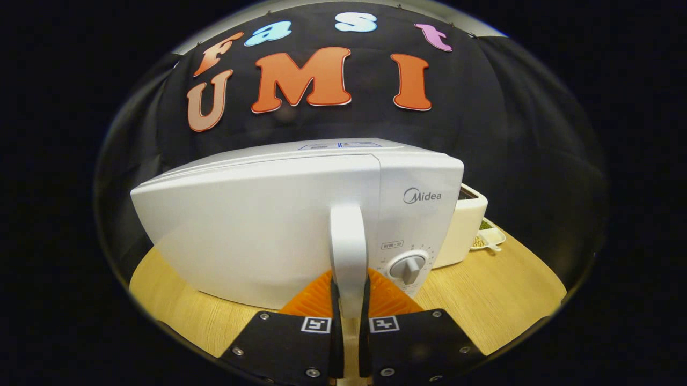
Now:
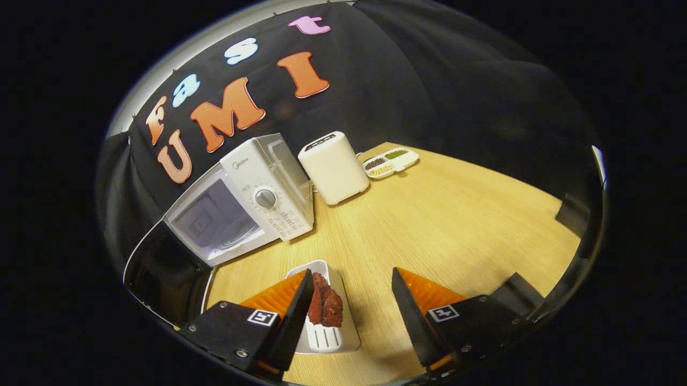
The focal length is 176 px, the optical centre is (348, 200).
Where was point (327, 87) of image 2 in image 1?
[427, 109]
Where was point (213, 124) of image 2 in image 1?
[278, 82]
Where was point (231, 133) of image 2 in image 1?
[295, 102]
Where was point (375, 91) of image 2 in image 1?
[466, 137]
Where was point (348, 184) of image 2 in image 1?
[459, 251]
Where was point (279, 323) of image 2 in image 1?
on the gripper
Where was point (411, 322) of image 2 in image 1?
on the gripper
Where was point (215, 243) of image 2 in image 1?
hidden
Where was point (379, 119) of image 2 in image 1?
hidden
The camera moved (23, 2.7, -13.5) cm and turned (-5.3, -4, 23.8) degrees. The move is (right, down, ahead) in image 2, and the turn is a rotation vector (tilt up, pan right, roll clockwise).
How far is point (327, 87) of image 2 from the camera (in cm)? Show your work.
Same point in image 1: (427, 109)
Lens distortion: too large to triangulate
Depth by eye ≈ 59.2 cm
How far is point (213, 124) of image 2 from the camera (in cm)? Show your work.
Same point in image 1: (278, 82)
Lens distortion: too large to triangulate
Depth by eye ≈ 54.7 cm
